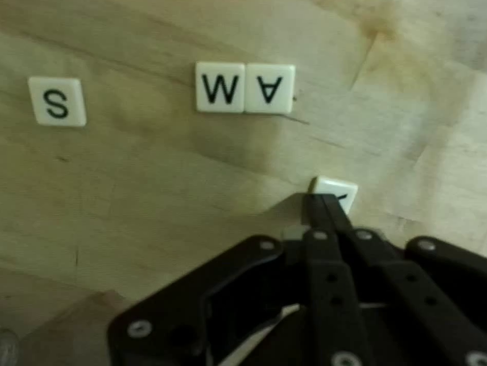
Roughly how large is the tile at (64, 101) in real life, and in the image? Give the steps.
Actual span ≈ 2.0 cm
Opposite edges: (32, 100), (84, 103)
Span in the image = √((84 - 32)² + (103 - 100)²) = 52 px
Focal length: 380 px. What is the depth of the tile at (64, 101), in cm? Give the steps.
Distance from the camera = focal length × actual span / span in the image = 380 × 2.0 / 52 = 14.6 cm
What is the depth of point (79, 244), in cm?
18.7
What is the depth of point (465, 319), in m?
0.080
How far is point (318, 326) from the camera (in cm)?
7.7
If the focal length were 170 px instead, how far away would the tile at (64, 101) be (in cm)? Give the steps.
Distance from the camera = focal length × actual span / span in the image = 170 × 2.0 / 52 = 6.5 cm
